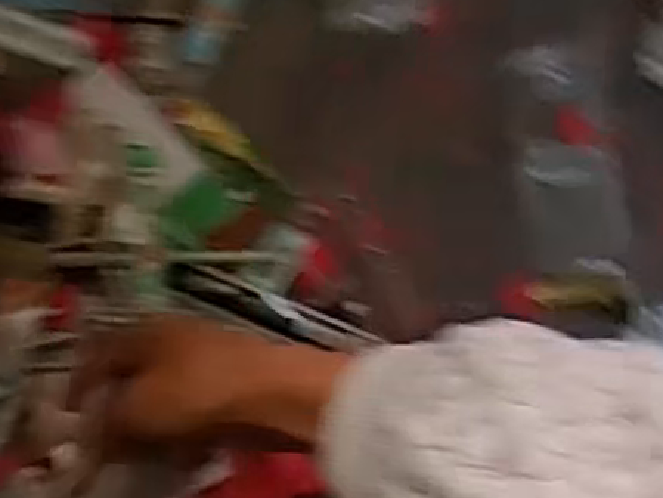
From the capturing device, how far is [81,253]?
645 mm

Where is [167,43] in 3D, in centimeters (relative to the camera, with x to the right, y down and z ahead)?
(-11.6, -14.3, 69.8)

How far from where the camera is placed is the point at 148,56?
69.3 cm

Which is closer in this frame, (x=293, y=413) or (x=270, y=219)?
(x=293, y=413)

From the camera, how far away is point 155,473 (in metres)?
0.45

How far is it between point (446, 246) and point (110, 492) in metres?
0.31

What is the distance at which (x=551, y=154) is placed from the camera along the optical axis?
682 millimetres

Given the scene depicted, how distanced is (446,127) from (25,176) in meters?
0.29

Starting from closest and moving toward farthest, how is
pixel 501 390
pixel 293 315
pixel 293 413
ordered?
pixel 501 390 → pixel 293 413 → pixel 293 315

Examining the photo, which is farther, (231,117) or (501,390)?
(231,117)

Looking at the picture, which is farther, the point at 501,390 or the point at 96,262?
the point at 96,262

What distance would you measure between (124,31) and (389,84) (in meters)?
0.19

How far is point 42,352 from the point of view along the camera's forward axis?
0.63 m

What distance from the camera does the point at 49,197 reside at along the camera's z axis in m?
0.66

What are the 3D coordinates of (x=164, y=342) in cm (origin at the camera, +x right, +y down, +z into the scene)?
(-7.1, 3.9, 40.7)

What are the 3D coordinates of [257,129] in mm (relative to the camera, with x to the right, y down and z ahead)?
(-52, -81, 685)

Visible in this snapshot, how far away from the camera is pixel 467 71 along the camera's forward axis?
2.231ft

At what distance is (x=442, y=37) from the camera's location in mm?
692

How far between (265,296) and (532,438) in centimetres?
39.4

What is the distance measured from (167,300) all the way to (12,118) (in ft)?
0.57

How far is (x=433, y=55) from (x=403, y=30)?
0.03m

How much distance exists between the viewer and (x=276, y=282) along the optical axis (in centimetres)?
65.7

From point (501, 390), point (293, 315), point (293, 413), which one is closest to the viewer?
point (501, 390)
